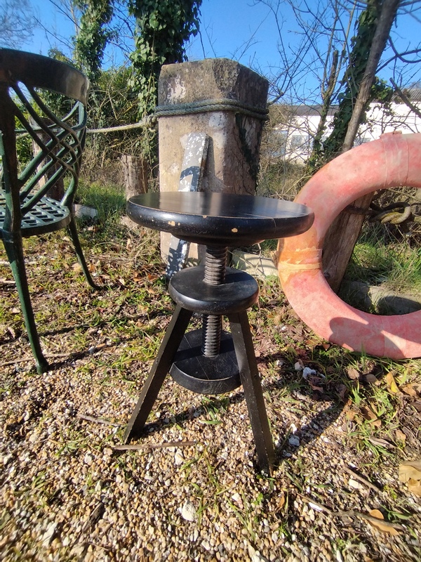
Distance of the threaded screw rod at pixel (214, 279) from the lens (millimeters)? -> 665 mm
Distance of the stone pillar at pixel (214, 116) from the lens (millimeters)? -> 1155 mm
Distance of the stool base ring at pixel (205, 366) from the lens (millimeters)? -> 751 mm
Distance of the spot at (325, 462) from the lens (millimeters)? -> 758 mm
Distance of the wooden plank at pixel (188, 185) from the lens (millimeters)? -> 1220 mm
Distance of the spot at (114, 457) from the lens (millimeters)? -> 724 mm
